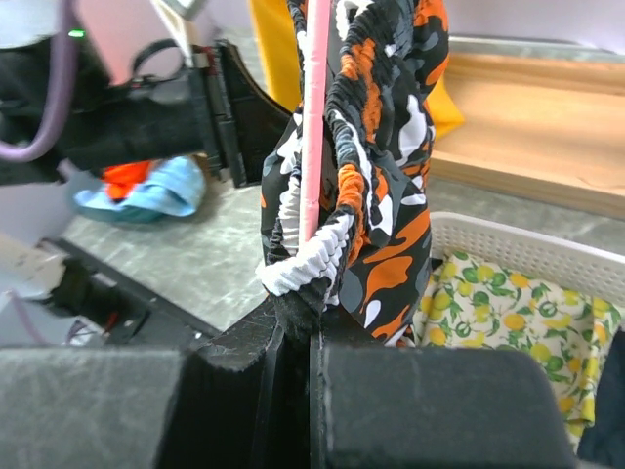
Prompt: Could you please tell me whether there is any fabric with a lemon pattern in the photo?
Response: Yes, there is lemon-patterned fabric in the photo.

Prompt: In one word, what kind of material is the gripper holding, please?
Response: Fabric

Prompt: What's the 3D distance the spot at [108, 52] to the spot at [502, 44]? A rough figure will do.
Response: I'd say 33 in.

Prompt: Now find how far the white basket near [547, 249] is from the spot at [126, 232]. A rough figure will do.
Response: 30 in or so.

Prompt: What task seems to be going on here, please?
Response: Robot arms seem to be handling or sorting pieces of clothing or cloth.

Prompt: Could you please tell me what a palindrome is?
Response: A palindrome is a word or phrase that reads the same forwards and backwards.

